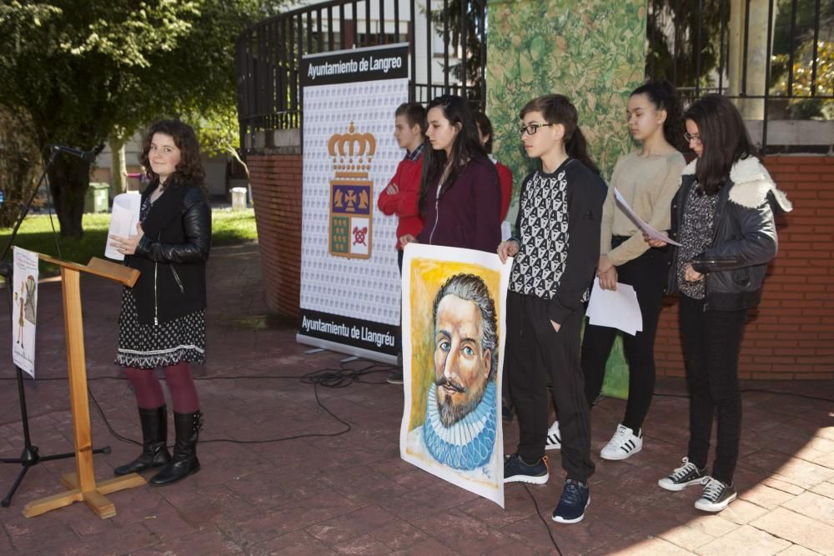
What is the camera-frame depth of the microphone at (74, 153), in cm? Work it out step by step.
Opposite edges: (51, 147), (95, 158)
Actual span across the line of sight ≈ 21.8 cm
Apparent span = √((95 − 51)² + (158 − 147)²) = 45 px
Focal length ≈ 830 px
Depth = focal length × actual span ÷ apparent span = 830 × 21.8 ÷ 45 = 402.1 cm
